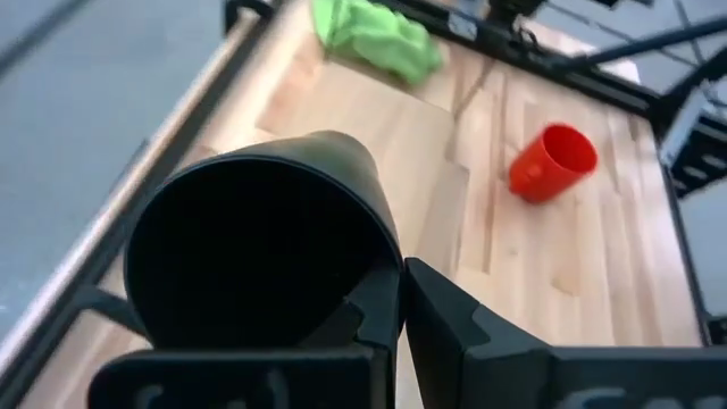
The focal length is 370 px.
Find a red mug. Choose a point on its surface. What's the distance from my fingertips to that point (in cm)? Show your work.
Where the fingertips would meet: pixel (400, 273), depth ≈ 11.0 cm
Red mug: pixel (534, 177), depth ≈ 50.3 cm
Ahead = object depth - fingertip depth = 50.3 - 11.0 = 39.3 cm
Right of the fingertips ≈ 22.0 cm
Down from the fingertips ≈ -6.2 cm
Straight-line distance = √(ahead² + right² + down²) = √(39.3² + 22.0² + (-6.2)²) = 45.5 cm
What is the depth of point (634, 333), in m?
0.453
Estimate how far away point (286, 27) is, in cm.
60.7
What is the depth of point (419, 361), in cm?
8.4
